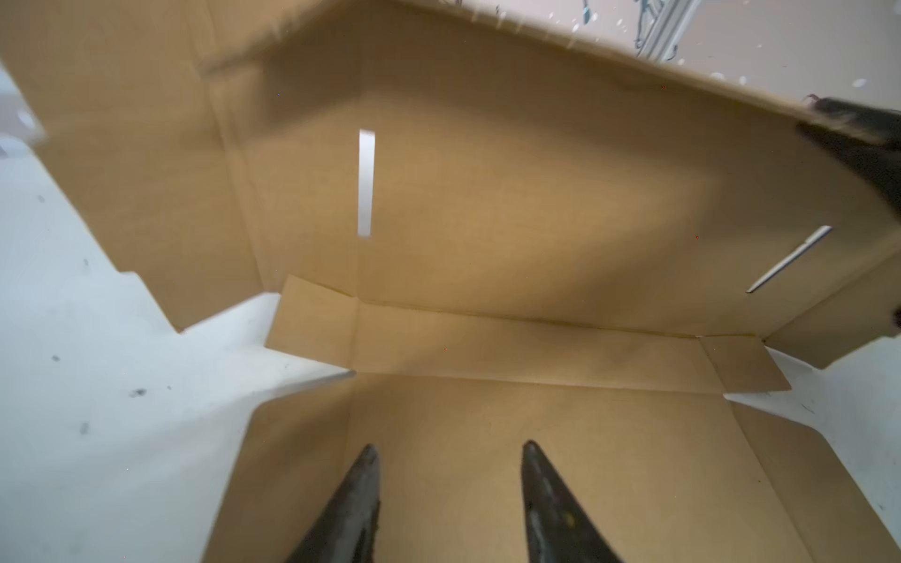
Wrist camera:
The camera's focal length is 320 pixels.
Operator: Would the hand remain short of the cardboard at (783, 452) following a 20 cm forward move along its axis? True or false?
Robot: False
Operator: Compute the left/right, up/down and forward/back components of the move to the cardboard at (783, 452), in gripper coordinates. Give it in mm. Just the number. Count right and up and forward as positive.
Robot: [231, -112, 80]
